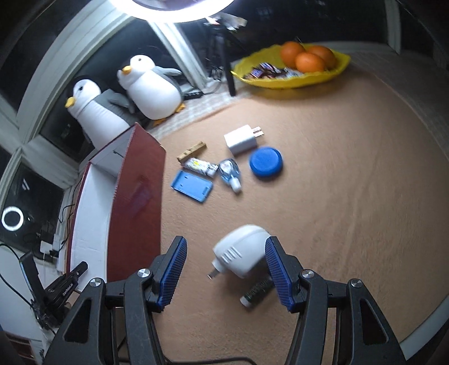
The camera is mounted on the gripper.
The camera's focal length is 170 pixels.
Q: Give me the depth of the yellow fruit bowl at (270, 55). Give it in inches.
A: 13.8 in
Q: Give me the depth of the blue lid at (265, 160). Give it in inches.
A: 9.8 in
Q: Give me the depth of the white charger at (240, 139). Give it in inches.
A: 10.6 in
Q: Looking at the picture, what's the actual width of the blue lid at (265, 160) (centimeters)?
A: 5.0 cm
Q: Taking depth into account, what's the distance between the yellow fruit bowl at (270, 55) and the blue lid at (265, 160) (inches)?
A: 14.0 in
